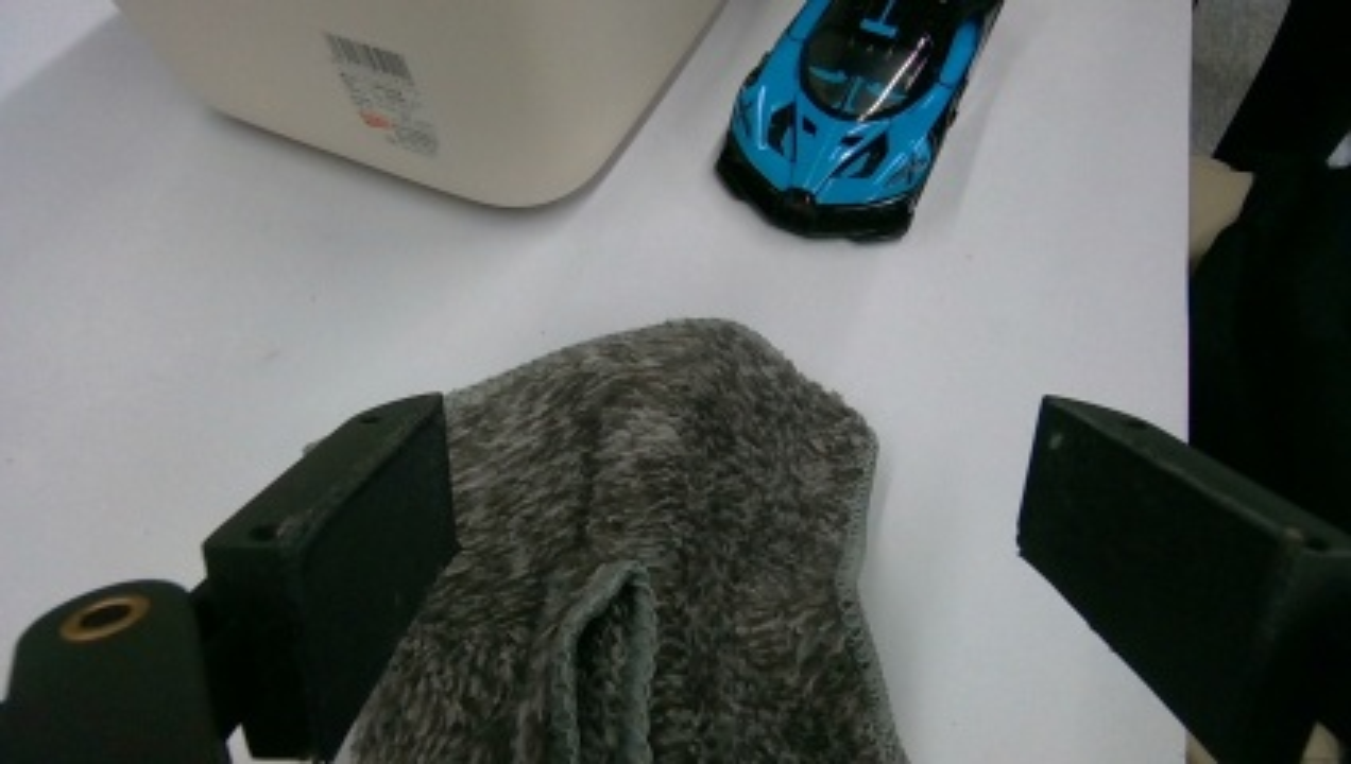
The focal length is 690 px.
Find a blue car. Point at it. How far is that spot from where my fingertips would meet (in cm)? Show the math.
Where the fingertips would meet: pixel (735, 428), depth ≈ 11.4 cm
Blue car: pixel (852, 93), depth ≈ 22.4 cm
Forward = object depth - fingertip depth = 22.4 - 11.4 = 11.0 cm
Right of the fingertips ≈ 4.8 cm
Down from the fingertips ≈ -10.1 cm
Distance = √(forward² + right² + down²) = √(11.0² + 4.8² + (-10.1)²) = 15.7 cm
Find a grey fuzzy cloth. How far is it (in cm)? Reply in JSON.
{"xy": [638, 628], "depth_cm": 10.5}
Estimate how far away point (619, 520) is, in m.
0.124
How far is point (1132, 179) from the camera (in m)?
0.237
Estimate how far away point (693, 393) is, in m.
0.143
